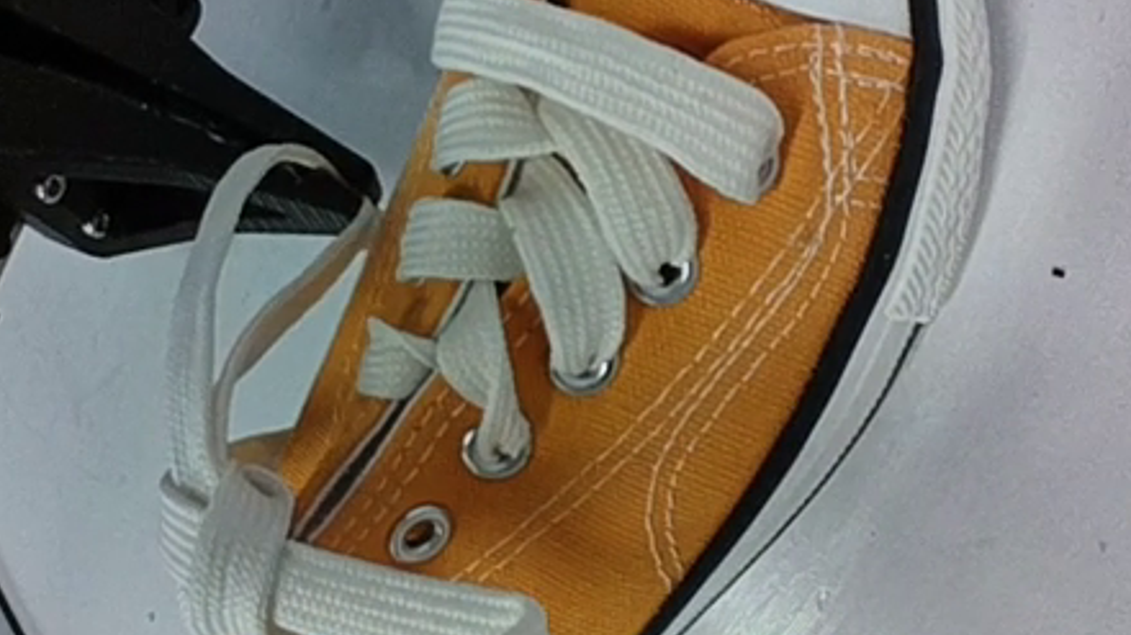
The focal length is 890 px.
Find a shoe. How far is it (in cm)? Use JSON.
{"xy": [667, 250], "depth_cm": 10.9}
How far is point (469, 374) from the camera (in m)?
0.112
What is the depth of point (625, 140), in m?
0.108
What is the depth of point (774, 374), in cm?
11.3
